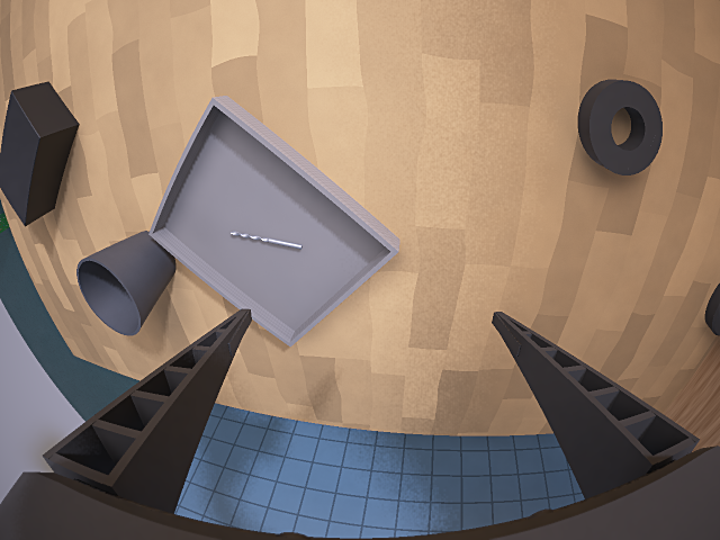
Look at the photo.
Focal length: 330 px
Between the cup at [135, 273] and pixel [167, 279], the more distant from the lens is pixel [167, 279].
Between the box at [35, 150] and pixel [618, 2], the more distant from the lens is the box at [35, 150].
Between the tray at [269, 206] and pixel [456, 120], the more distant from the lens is the tray at [269, 206].
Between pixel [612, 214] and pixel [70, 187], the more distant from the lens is pixel [70, 187].
